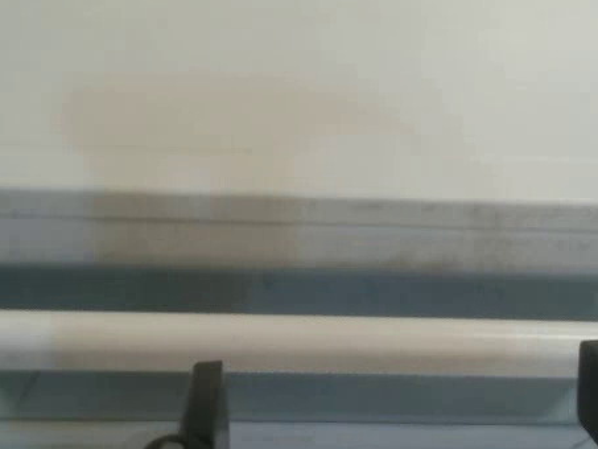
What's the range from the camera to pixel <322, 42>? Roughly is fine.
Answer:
35 cm
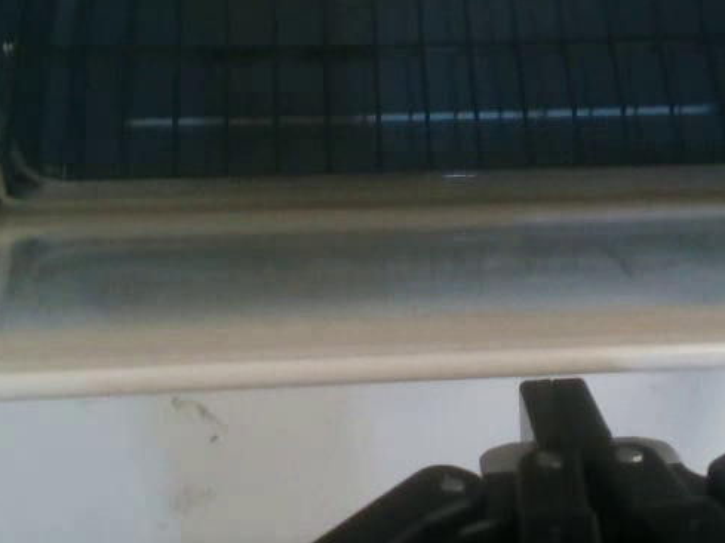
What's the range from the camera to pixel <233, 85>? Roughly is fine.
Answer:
46 cm
